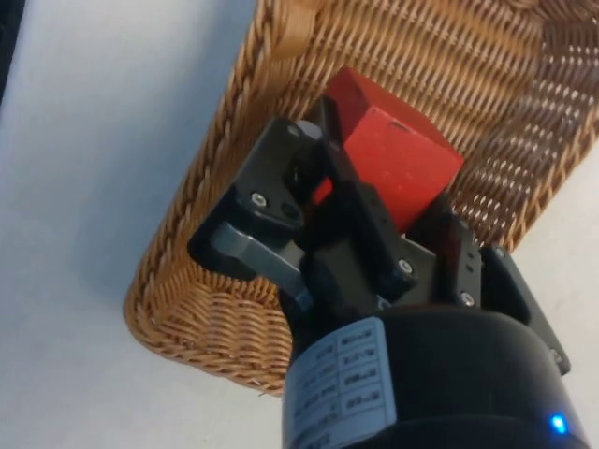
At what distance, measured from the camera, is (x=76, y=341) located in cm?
41.3

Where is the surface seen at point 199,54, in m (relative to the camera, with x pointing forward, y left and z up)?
(0.329, 0.058, 0.103)

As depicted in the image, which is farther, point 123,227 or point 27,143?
point 123,227

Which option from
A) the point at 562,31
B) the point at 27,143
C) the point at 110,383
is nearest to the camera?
the point at 562,31

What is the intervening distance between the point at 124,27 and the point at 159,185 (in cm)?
9.5

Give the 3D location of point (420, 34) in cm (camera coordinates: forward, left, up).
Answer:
(32.1, -6.7, 11.2)

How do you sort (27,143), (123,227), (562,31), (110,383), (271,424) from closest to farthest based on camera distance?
(562,31), (27,143), (123,227), (110,383), (271,424)

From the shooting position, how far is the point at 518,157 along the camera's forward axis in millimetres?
334

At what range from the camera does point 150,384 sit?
437 mm

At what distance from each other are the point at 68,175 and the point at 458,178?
9.63 inches

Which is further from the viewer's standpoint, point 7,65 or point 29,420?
point 29,420

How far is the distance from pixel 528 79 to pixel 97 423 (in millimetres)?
395

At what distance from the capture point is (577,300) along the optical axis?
1.438 ft

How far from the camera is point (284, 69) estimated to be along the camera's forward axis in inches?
12.15

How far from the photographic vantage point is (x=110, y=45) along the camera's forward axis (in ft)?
1.057

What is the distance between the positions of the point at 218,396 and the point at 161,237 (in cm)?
18.6

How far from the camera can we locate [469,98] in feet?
1.117

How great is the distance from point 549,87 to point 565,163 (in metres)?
0.048

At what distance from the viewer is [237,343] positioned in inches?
14.61

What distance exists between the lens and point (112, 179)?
1.175 ft

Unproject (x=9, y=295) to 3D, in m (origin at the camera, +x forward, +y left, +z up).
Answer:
(0.390, 0.198, -0.041)

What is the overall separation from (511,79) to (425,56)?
0.183 feet

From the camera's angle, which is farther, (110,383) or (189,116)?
(110,383)
